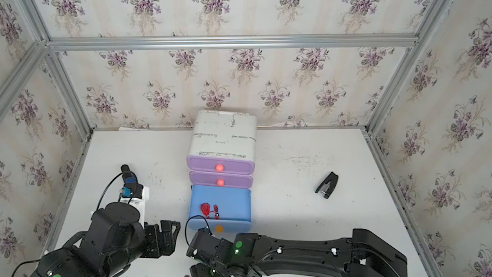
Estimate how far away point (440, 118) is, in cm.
90.6
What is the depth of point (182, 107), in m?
1.190
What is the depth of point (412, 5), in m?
0.903
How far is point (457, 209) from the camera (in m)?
0.858
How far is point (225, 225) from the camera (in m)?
0.916
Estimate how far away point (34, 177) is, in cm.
93.0
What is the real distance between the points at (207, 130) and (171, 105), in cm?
33.7
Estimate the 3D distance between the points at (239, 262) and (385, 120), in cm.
95.9
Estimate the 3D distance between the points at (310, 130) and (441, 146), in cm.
45.9
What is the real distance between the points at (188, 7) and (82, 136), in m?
0.689
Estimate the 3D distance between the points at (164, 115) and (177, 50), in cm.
29.1
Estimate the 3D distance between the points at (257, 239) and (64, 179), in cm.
83.4
